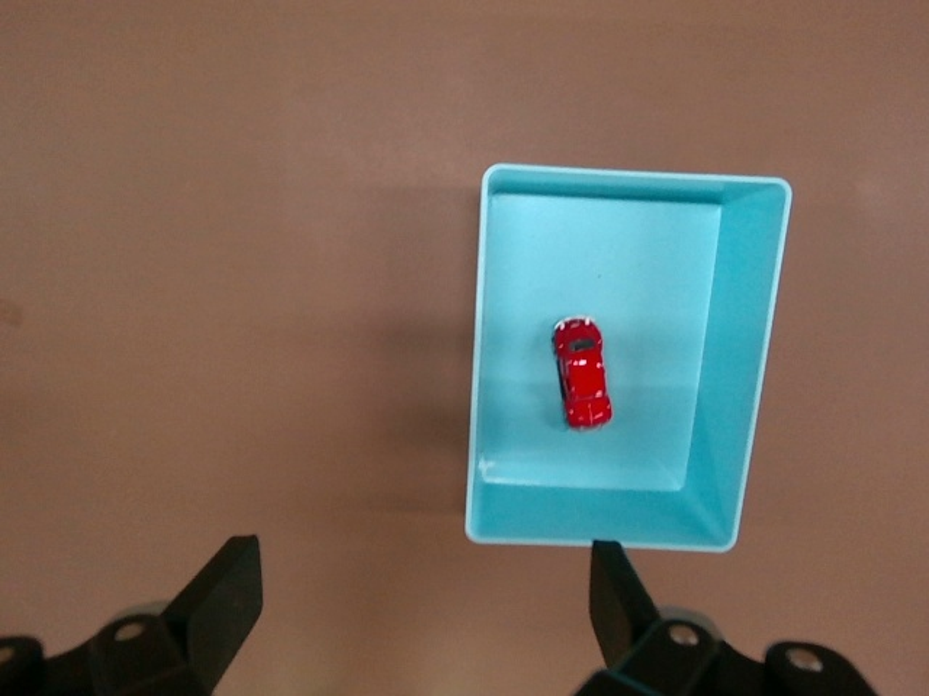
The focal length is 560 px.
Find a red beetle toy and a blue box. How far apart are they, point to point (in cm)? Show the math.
Red beetle toy: at (581, 371), depth: about 51.9 cm
Blue box: at (741, 364), depth: about 49.0 cm
Gap across the image: about 13.5 cm
Depth gap = 51.9 - 49.0 = 2.9 cm
Distance = sqrt(gap across the image^2 + depth gap^2) = sqrt(13.5^2 + 2.9^2) = 13.8 cm
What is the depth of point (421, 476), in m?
0.59
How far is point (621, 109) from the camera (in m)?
0.51
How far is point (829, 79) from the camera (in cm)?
50.6
